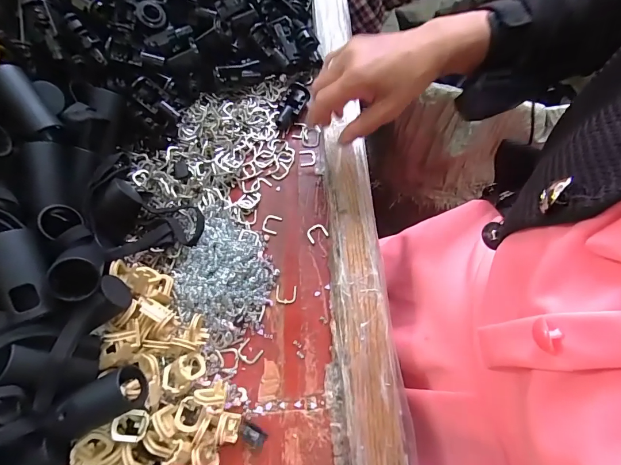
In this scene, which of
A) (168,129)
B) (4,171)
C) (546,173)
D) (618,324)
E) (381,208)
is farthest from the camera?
(381,208)

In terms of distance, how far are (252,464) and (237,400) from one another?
0.049m

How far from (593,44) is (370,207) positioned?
218 millimetres

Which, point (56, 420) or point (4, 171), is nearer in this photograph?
point (56, 420)

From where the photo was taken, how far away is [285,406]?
306 mm

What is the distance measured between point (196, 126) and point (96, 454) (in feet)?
1.003

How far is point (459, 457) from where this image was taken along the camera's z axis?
28.2cm

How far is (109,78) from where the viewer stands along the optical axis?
0.377 m

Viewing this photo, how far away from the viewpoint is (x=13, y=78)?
0.308 m

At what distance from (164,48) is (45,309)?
0.281m

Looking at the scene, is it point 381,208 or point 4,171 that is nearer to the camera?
point 4,171

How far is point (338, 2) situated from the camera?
45.8cm

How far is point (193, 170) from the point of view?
1.234 feet

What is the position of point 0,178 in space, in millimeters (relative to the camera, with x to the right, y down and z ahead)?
(-250, -43, 298)

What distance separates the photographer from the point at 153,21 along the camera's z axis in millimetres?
367

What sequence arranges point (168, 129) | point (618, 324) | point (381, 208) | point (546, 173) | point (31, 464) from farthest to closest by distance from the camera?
point (381, 208) → point (168, 129) → point (31, 464) → point (546, 173) → point (618, 324)

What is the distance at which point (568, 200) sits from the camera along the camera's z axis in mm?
173

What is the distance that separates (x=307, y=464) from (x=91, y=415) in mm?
165

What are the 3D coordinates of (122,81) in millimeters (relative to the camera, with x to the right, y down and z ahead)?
(-195, -157, 379)

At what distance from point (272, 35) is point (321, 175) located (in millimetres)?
173

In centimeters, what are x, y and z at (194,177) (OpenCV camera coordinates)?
(-11.9, -5.6, 37.3)

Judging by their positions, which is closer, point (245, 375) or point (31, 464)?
point (31, 464)

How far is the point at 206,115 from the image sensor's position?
40.0cm
